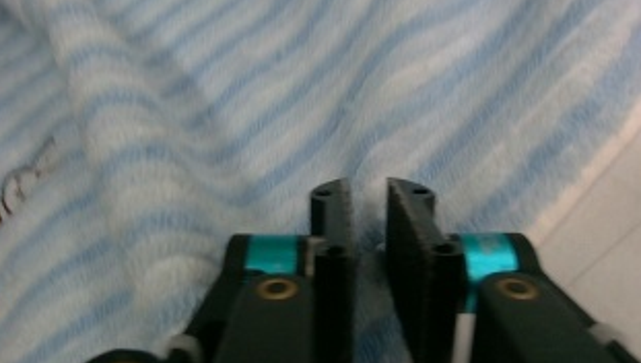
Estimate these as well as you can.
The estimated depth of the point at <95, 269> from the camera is 10.9 cm.
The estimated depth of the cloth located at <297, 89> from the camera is 13.8 cm.
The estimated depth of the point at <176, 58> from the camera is 16.5 cm.
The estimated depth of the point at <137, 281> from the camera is 10.0 cm.
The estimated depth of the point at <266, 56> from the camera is 15.3 cm.
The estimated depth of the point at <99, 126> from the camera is 12.9 cm.
